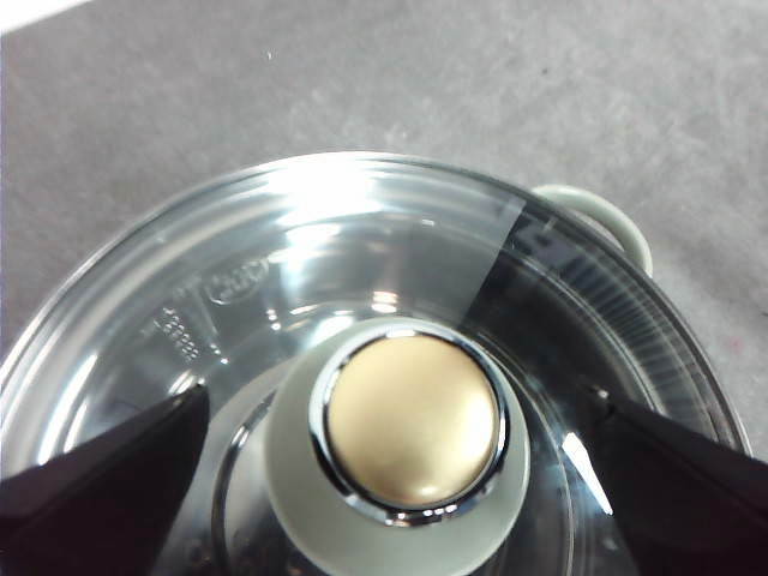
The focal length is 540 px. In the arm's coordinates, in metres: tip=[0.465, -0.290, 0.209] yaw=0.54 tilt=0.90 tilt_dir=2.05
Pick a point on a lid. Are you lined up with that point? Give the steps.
Lid: pixel (225, 293)
Spot straight below the gripper: (392, 398)
Offset right in the image ~ -0.060 m
Offset up in the image ~ 0.063 m
Image right, in the arm's axes = (cos(yaw), sin(yaw)) = (cos(0.54), sin(0.54)) = (0.858, 0.514)
Image up, in the arm's axes = (-sin(yaw), cos(yaw)) = (-0.514, 0.858)
Move = offset right * image right + offset up * image up = -0.060 * (0.858, 0.514) + 0.063 * (-0.514, 0.858) = (-0.084, 0.023) m
New position = tip + move = (0.465, -0.290) + (-0.084, 0.023) = (0.381, -0.267) m
Distance to move = sqrt((-0.084)**2 + 0.023**2) = 0.087 m
Lined up (within 0.02 m)? 0.087 >= 0.02, so no
